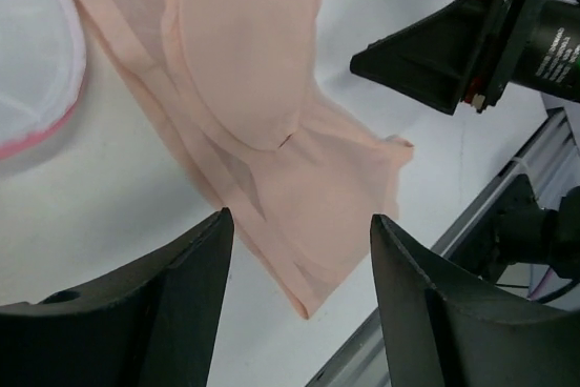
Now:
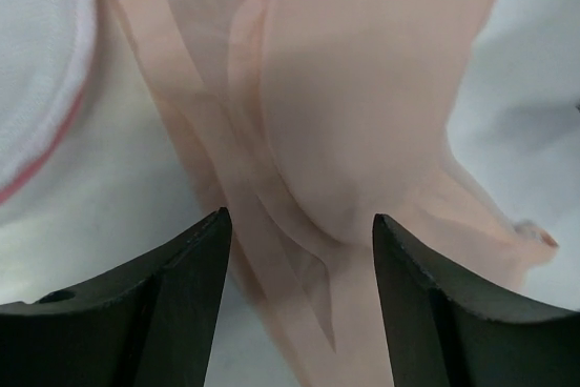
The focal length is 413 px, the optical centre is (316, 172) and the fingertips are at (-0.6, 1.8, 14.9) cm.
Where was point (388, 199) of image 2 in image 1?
[278, 120]
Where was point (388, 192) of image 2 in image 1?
[278, 116]
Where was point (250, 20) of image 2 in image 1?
[170, 20]
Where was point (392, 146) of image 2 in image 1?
[276, 87]
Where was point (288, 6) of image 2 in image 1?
[194, 12]
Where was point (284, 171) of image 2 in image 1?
[211, 109]
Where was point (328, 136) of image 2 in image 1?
[234, 84]
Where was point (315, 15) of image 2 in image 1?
[212, 14]
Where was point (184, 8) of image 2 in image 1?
[133, 19]
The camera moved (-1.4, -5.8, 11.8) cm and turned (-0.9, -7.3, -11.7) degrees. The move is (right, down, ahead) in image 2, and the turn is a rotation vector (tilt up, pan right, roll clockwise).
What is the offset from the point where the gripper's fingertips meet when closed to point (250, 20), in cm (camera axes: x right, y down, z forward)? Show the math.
Same point in image 1: (170, 20)
Lens distortion: small, but the point shifts too little to triangulate reliably
Depth by eye ~ 16.6 cm
Right of the camera = (x - centre x) * depth / focal length = (250 - 316) * 16.6 / 413 = -2.7 cm
Down from the camera = (y - centre y) * depth / focal length = (20 - 172) * 16.6 / 413 = -6.1 cm
From the fingertips = (right, down, depth) - fingertips = (-2.7, -6.1, 16.6) - (-0.6, 1.8, 14.9) = (-2.1, -7.9, 1.7) cm
Between the fingers? no
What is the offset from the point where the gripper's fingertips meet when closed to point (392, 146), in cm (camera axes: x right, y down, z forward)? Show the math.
Same point in image 1: (276, 87)
Lens distortion: small
With the camera's turn undone = (276, 87) rotated by (0.9, 7.3, 11.7) degrees = (347, 79)
Disparity in y = 79 - 146 = -67 px
Pixels from centre = 79 - 172 = -93 px
Depth = (focal length * move down - pixels from centre * move ahead) / disparity = (413 * (-5.8) - (-93) * 11.8) / (-67) = (-2395.4 - (-1097.4)) / (-67) = -1298 / (-67) = 19.4 cm
Right of the camera = (x - centre x) * depth / focal length = (392 - 316) * 19.4 / 413 = 3.6 cm
Down from the camera = (y - centre y) * depth / focal length = (146 - 172) * 19.4 / 413 = -1.2 cm
From the fingertips = (right, down, depth) - fingertips = (3.6, -1.2, 19.4) - (-0.6, 1.8, 14.9) = (4.2, -3.0, 4.5) cm
Between the fingers? no
